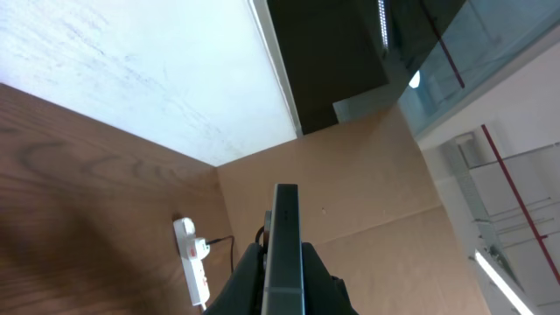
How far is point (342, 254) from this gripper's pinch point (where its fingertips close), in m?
1.002

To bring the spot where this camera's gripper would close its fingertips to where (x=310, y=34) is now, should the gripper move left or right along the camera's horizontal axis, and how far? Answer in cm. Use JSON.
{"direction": "right", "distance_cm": 5.7}

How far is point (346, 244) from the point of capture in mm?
1024

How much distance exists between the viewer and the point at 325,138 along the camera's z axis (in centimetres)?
110.1

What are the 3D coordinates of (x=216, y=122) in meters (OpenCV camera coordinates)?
(-0.171, -0.093, 0.740)

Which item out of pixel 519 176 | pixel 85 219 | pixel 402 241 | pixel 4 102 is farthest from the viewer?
pixel 519 176

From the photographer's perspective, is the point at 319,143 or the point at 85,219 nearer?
the point at 85,219

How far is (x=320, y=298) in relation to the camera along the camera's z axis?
2.39 inches

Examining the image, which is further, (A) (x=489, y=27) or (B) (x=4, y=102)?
(A) (x=489, y=27)

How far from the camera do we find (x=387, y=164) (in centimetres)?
104.0

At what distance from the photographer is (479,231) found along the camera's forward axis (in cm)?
292.3

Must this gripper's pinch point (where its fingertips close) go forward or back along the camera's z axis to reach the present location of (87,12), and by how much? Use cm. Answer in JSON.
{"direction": "forward", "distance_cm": 22.9}

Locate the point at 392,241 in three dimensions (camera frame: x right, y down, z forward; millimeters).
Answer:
(387, 293, 995)

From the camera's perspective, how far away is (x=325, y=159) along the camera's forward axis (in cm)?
108.9

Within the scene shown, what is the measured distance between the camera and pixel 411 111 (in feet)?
10.130

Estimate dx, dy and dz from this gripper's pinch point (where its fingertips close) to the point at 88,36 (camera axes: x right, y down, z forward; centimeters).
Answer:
(-24.4, -18.8, 26.1)

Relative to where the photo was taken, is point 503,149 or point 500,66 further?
point 503,149

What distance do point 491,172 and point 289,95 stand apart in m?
2.821

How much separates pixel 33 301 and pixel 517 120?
10.466ft

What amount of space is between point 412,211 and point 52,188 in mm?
998

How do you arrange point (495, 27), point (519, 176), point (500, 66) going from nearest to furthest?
point (500, 66) → point (495, 27) → point (519, 176)

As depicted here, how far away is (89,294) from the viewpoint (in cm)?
41.1

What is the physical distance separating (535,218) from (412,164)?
2.420 meters

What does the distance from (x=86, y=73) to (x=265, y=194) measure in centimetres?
78.3

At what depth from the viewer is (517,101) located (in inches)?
78.06

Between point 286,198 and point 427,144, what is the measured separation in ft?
10.865

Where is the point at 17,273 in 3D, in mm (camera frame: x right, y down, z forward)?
(-309, 135, 328)
